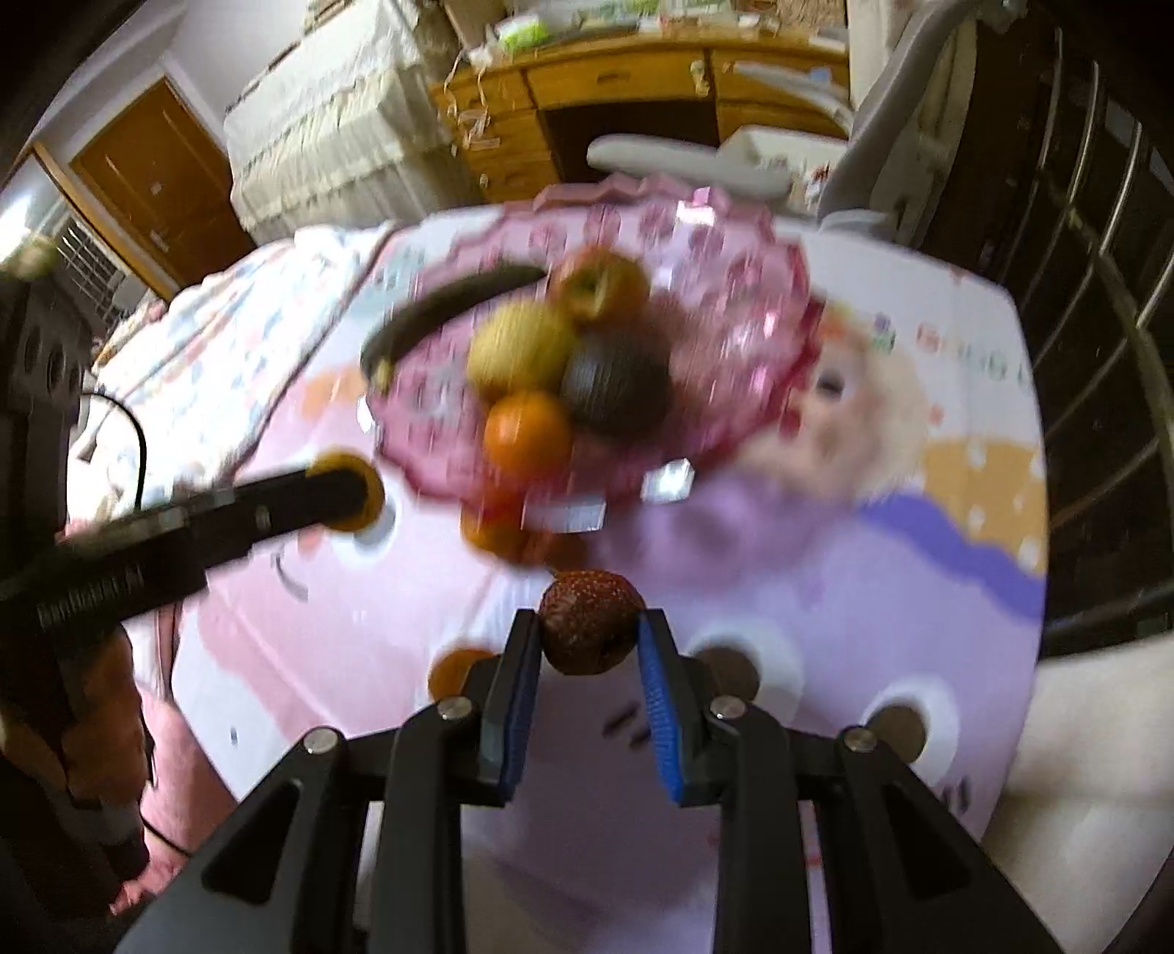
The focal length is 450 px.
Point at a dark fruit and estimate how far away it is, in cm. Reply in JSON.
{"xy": [588, 610], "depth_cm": 11.5}
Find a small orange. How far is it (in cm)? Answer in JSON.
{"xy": [527, 442], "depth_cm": 20.9}
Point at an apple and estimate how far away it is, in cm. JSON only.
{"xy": [596, 282], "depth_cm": 25.1}
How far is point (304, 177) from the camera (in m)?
1.145
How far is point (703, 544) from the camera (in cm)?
22.8
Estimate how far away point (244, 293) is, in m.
0.869
